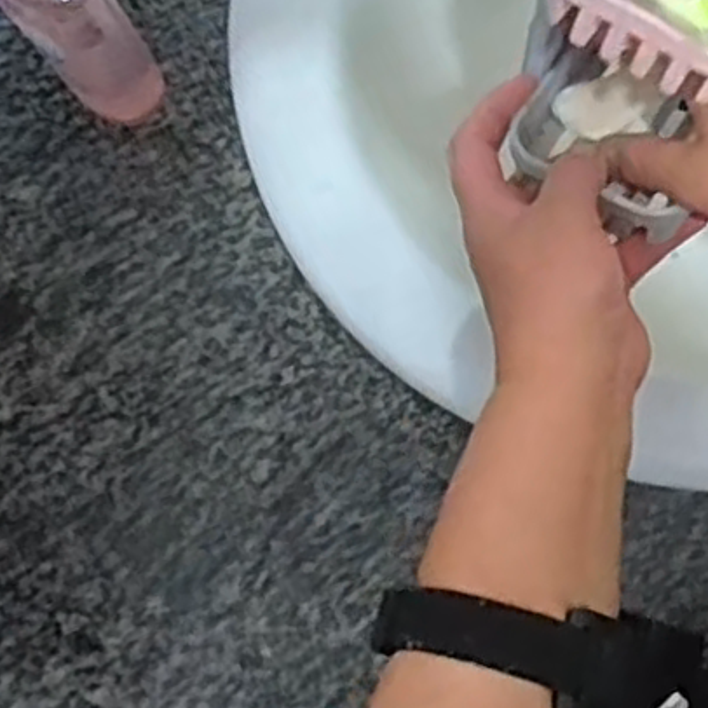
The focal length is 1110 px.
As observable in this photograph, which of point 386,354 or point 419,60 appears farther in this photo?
point 419,60

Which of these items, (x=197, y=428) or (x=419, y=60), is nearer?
(x=197, y=428)

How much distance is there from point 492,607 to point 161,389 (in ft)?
0.776

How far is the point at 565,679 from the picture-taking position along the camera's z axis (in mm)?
341

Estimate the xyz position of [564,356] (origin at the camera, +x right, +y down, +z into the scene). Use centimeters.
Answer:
(7.2, 0.1, 37.4)

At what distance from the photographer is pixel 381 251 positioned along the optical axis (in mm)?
518

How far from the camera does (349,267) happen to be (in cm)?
52.1

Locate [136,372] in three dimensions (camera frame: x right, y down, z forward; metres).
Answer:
(-0.101, 0.009, 0.534)

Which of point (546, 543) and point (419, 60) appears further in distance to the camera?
point (419, 60)

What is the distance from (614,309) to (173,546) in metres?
0.239

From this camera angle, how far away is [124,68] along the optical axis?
48.6 centimetres

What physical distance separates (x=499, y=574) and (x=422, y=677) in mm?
39

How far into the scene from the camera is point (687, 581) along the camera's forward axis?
19.48 inches

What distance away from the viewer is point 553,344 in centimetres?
37.5

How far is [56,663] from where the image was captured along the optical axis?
51.5 cm

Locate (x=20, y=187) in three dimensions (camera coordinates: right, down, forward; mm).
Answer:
(-161, -81, 556)

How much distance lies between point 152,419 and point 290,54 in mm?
187

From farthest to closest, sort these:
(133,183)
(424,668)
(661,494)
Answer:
1. (133,183)
2. (661,494)
3. (424,668)

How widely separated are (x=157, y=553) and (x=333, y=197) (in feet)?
0.599

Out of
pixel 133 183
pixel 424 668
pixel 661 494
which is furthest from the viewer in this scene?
pixel 133 183

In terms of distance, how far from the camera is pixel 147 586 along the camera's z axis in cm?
51.6

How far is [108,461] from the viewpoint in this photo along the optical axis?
52.7cm

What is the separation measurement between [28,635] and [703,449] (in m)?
0.318
